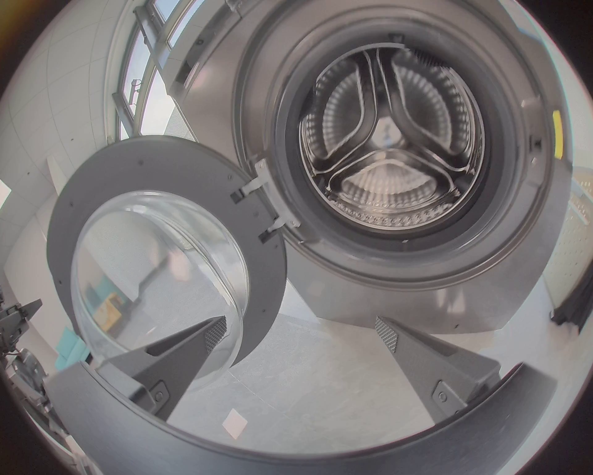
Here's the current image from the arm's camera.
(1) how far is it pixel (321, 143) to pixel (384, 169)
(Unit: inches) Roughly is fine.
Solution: Around 8 in, point to point.
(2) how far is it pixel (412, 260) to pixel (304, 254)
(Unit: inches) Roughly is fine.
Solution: Around 8 in, point to point.
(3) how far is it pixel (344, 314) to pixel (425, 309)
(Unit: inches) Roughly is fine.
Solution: Around 9 in, point to point.
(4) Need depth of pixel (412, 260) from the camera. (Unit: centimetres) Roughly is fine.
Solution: Depth: 23 cm.
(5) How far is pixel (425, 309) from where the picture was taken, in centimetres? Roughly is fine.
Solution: 27 cm or so.
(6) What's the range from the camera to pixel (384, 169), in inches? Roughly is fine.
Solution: Somewhere near 17 in.
